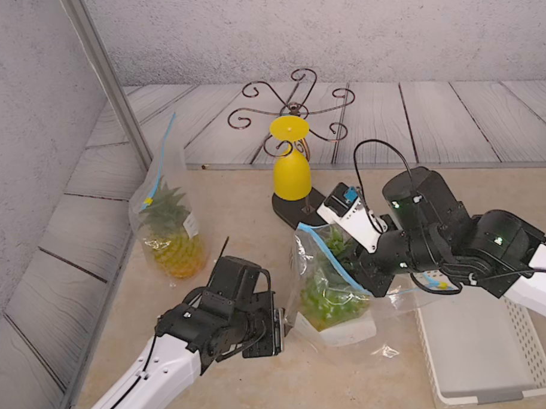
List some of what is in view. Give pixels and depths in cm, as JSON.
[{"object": "copper wire glass stand", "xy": [296, 206], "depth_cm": 111.8}, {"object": "yellow plastic wine glass", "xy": [292, 170], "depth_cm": 89.7}, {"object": "white perforated plastic basket", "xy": [476, 350], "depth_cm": 87.8}]
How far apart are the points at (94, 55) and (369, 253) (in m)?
0.799
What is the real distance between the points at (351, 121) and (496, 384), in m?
0.687
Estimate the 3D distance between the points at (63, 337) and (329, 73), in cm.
79.1
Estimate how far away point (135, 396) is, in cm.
48.0
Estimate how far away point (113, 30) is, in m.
0.969
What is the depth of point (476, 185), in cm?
119.9
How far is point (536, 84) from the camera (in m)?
1.085
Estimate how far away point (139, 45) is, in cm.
100.1
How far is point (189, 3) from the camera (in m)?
0.936
